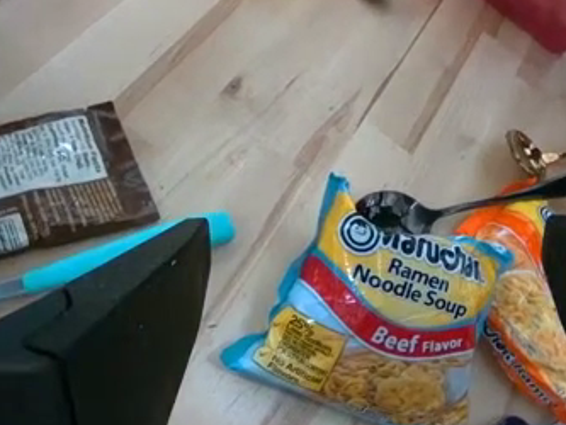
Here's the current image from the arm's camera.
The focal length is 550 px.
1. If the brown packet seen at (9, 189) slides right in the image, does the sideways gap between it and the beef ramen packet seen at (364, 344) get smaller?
Yes.
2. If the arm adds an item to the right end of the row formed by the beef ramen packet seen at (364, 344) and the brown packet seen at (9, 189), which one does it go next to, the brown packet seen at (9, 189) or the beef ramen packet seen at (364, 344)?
The beef ramen packet.
